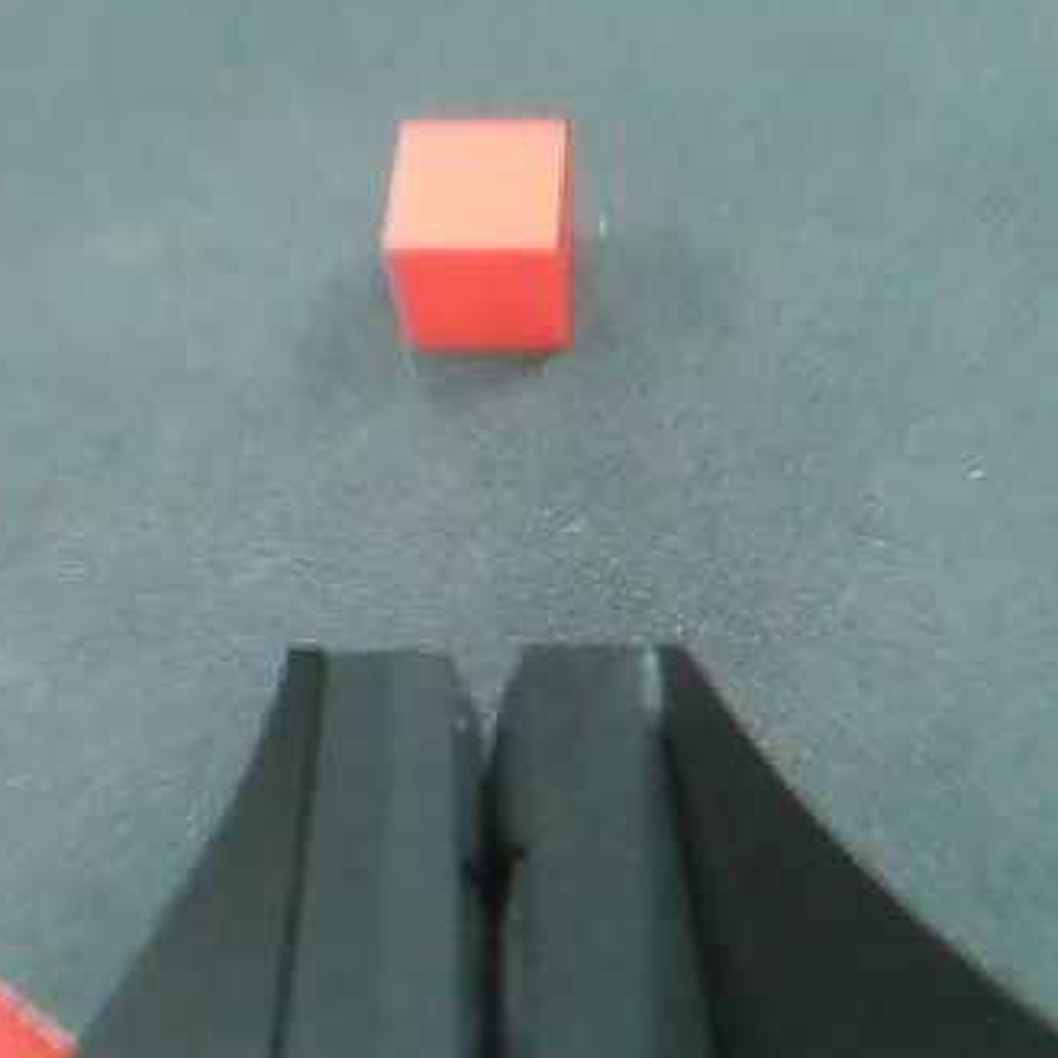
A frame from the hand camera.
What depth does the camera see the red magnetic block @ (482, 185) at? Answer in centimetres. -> 32.7 cm, roughly.
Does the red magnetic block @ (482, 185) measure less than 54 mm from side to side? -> yes
